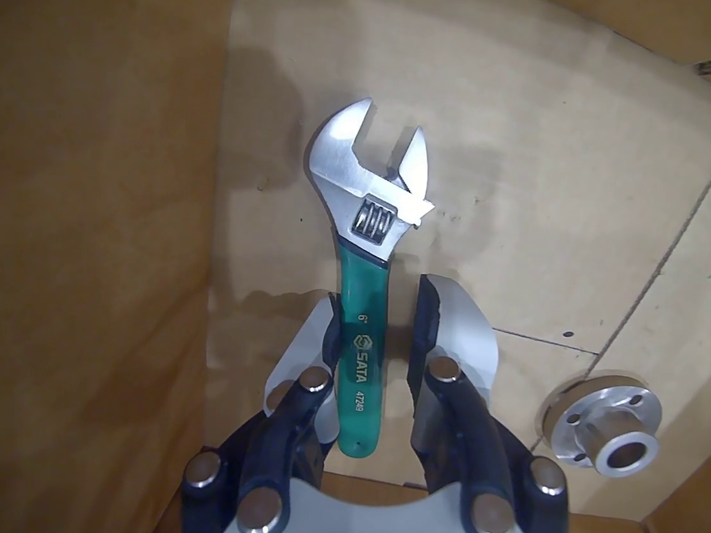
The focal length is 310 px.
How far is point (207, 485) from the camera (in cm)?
6.5
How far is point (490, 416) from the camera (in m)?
0.077
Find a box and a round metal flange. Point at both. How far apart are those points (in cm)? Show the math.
Box: pixel (562, 136), depth ≈ 10.3 cm
Round metal flange: pixel (600, 427), depth ≈ 14.4 cm
Gap in the image plane ≈ 12.6 cm
Depth gap = 14.4 − 10.3 = 4.1 cm
Straight-line distance = √(gap in the image plane² + depth gap²) = √(12.6² + 4.1²) = 13.3 cm
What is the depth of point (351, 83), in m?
0.098
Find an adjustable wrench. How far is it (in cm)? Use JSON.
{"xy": [362, 334], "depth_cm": 12.6}
